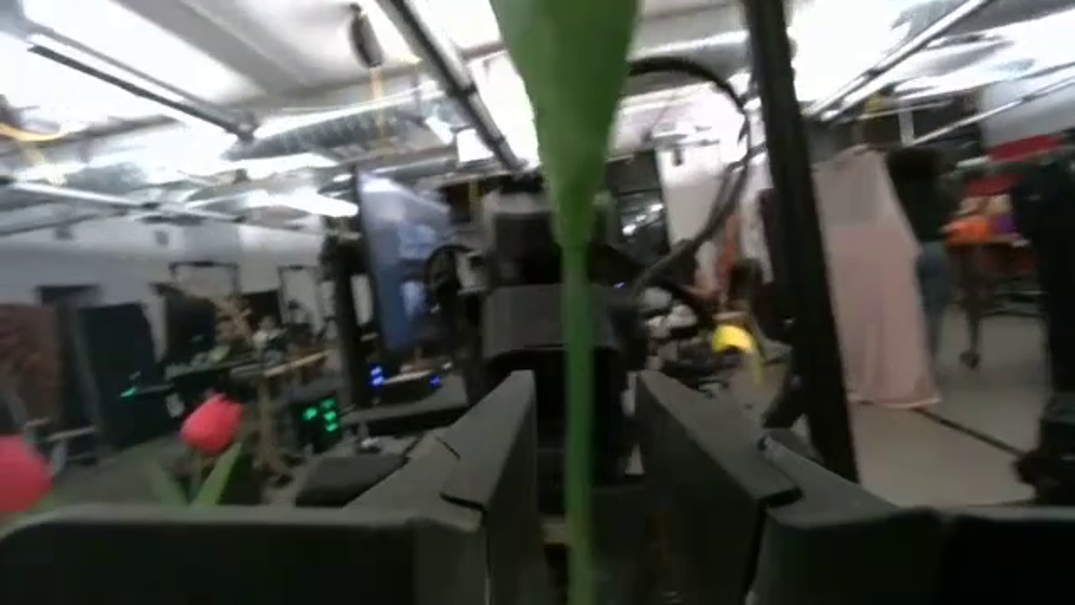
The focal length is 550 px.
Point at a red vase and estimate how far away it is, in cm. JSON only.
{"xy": [210, 426], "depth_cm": 46.2}
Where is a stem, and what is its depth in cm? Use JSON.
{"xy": [583, 419], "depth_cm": 12.1}
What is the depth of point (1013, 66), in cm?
483.2
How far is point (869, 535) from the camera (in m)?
0.045
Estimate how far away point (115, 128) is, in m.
4.206
